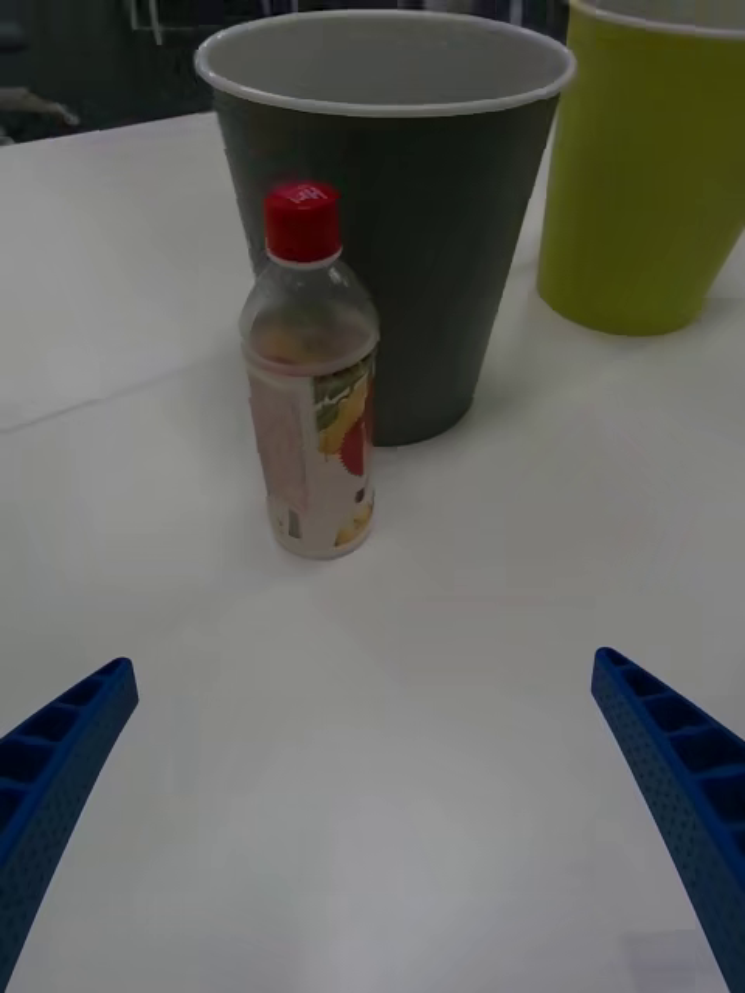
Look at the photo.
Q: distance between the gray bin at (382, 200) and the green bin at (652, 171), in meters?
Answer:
0.264
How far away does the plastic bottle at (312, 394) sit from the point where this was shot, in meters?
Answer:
0.292
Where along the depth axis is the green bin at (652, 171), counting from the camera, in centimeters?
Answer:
44.4
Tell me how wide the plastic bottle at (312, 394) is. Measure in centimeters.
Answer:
6.2
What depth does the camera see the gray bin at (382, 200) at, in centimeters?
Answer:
30.2
